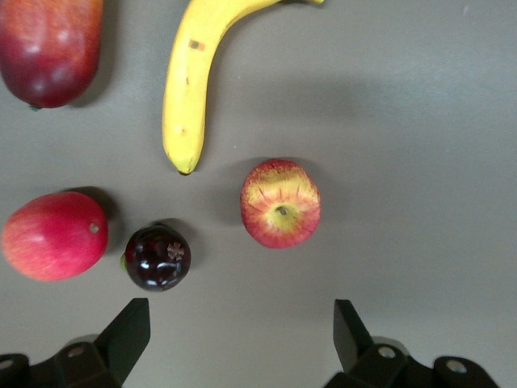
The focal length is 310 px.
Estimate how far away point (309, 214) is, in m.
0.25
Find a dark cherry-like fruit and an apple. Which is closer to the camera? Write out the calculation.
Dark cherry-like fruit: pixel (157, 257), depth ≈ 27.4 cm
Apple: pixel (280, 203), depth ≈ 24.8 cm
Depths: 24.8 < 27.4
Closer: apple
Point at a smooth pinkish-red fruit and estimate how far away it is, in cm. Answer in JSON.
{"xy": [52, 234], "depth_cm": 24.4}
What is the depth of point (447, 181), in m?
0.32
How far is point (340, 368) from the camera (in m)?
0.39
